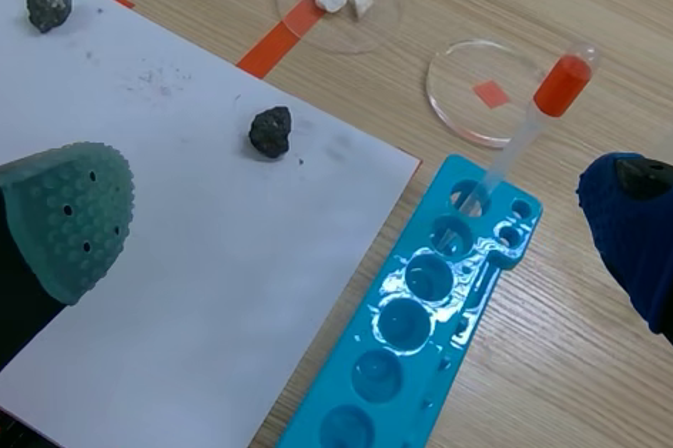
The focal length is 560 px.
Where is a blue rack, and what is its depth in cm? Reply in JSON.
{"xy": [354, 438], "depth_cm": 18.9}
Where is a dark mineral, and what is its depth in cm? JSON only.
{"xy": [47, 2], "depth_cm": 32.6}
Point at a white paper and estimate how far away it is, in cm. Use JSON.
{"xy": [164, 370], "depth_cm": 24.8}
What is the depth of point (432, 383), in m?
0.204
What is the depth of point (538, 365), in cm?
28.4
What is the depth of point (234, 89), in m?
0.341
